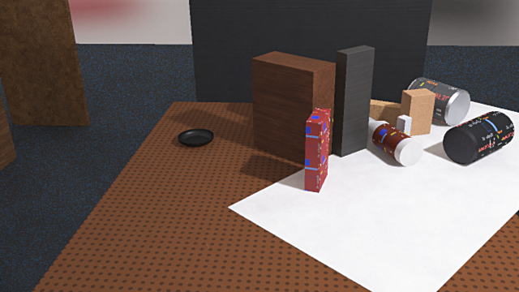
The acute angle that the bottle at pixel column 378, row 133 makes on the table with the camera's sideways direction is 69 degrees.
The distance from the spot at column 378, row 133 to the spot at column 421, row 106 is 4.6 in.
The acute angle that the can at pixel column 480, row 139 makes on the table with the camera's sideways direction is 37 degrees.
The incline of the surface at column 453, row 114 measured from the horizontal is 90 degrees.
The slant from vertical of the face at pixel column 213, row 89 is 0 degrees.
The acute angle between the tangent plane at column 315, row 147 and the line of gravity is 0 degrees.
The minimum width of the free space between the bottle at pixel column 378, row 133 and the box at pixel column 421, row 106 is 1.8 in.
